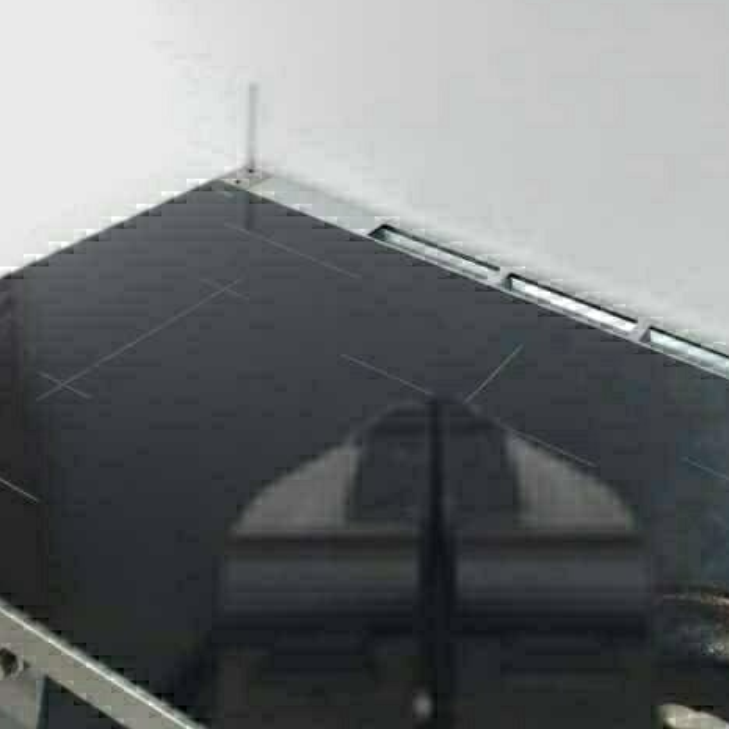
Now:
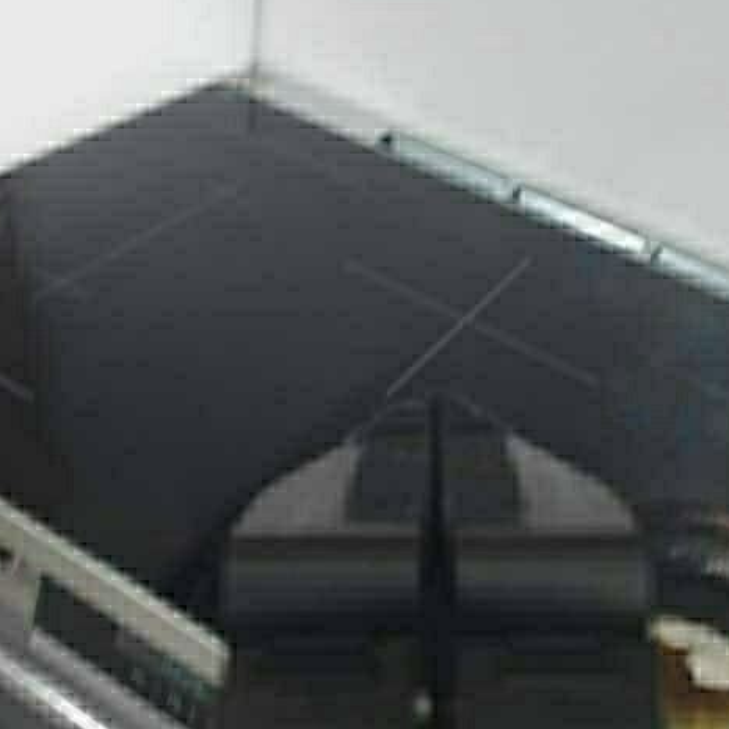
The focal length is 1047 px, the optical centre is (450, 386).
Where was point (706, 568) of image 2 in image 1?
[707, 650]
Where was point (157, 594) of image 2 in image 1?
[157, 695]
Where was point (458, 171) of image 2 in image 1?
[448, 258]
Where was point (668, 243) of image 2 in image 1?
[656, 326]
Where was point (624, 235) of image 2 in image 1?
[614, 321]
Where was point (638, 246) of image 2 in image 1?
[628, 330]
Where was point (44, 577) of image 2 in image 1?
[46, 678]
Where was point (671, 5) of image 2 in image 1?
[652, 96]
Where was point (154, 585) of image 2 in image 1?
[153, 683]
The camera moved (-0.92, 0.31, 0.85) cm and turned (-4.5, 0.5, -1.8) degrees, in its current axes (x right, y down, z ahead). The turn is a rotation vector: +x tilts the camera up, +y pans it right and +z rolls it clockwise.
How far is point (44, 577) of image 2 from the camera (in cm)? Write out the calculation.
Match in image 1: (46, 678)
Lens distortion: small
Corrected for the turn = (46, 678) rotated by (4.5, -0.5, 1.8) degrees = (35, 579)
Parallax in x = 35 - 44 = -9 px, too small to triangulate
Estimated depth ≈ 64.1 cm
